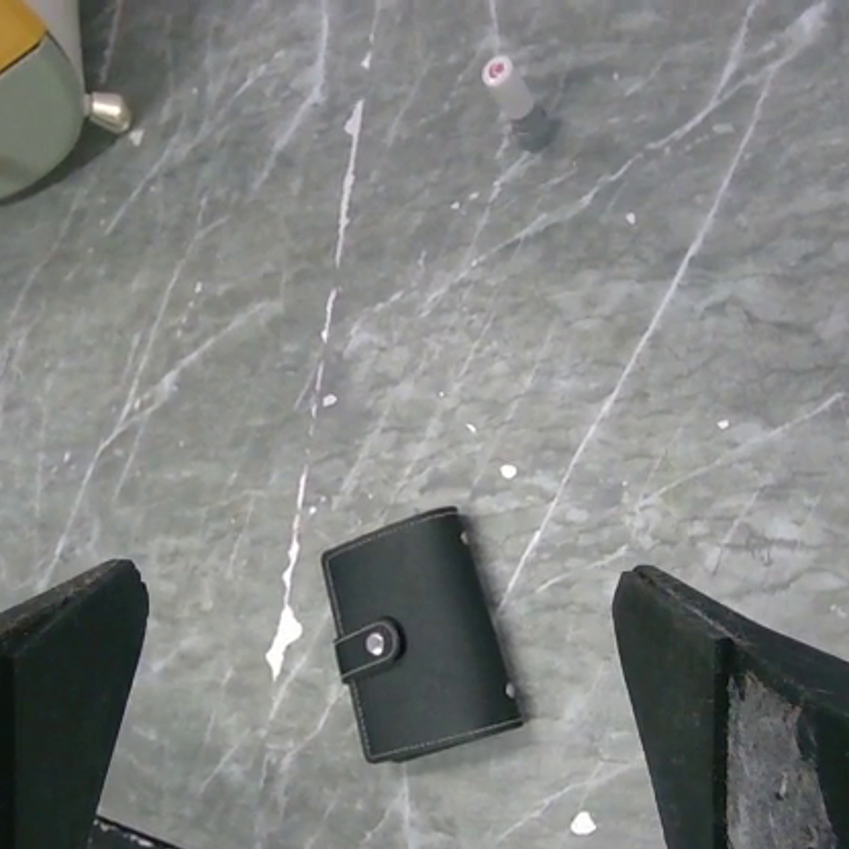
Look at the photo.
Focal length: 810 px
The gap from the gripper tips to the card holder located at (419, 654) is around 22.8 cm.
The straight-line distance between the gripper tips and the small strap is 23.7 cm.
